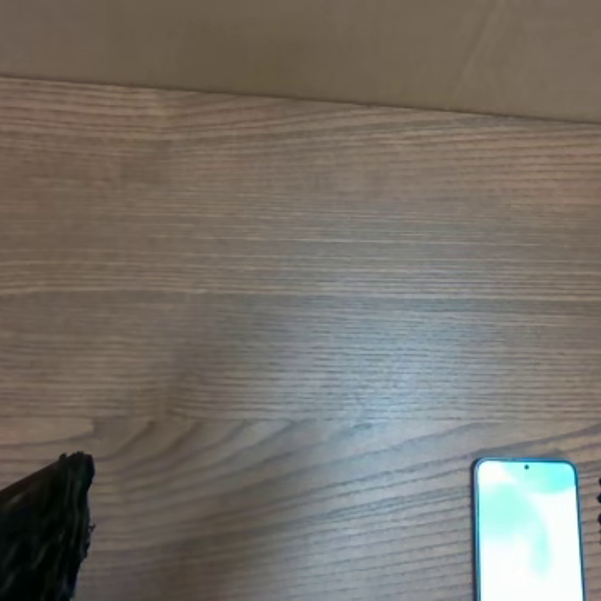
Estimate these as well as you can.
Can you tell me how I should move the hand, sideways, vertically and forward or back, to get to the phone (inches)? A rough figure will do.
5 inches right, 9 inches down and 8 inches forward in the gripper frame.
